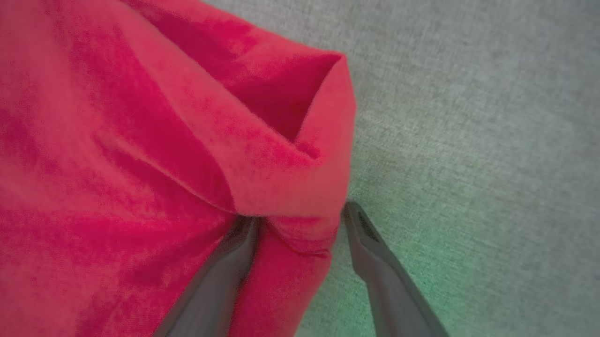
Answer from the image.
Measure the straight-line distance from pixel column 497, row 325 to pixel column 543, row 56.
(A) 0.15 meters
(B) 0.11 meters
(C) 0.07 meters

(B)

Let me know the depth of pixel column 497, row 325.
(A) 0.02 meters
(B) 0.04 meters
(C) 0.09 meters
(D) 0.19 meters

(C)

what depth is pixel column 355, row 146 at
(A) 0.04 meters
(B) 0.09 meters
(C) 0.17 meters

(B)

Tell me the distance between the camera and pixel column 408, row 130.
(A) 0.05 meters
(B) 0.03 meters
(C) 0.09 meters

(C)

